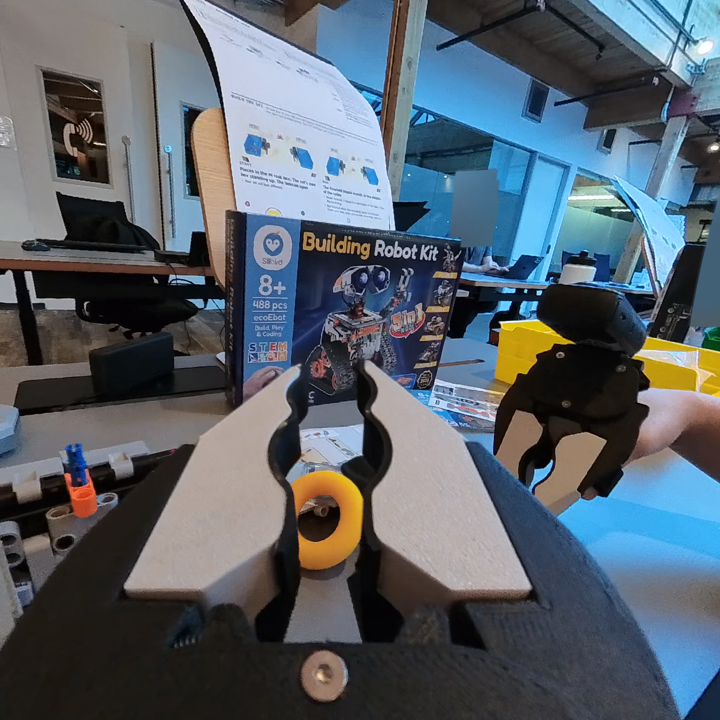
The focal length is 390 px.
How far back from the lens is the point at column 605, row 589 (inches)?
2.5 in
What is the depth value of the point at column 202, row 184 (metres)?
0.482 m
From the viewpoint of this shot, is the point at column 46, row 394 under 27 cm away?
nope
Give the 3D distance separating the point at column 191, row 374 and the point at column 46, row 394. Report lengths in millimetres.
179 mm
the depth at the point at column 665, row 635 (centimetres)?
24.2 cm
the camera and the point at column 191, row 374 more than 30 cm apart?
yep
